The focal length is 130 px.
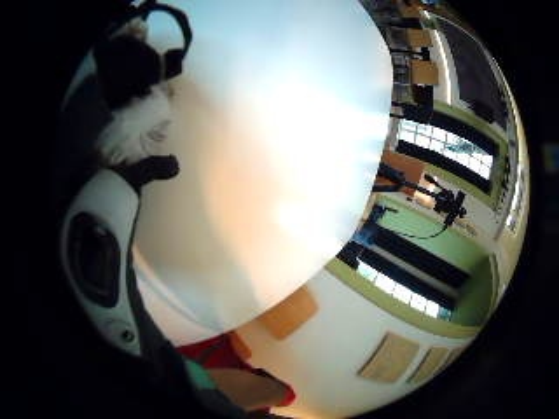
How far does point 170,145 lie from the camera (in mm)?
55

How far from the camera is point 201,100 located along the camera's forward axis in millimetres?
54

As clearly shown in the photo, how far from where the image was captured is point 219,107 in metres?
0.061

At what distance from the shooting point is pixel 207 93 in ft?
0.175

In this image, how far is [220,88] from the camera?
5.6cm

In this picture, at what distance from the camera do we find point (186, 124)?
2.17 inches
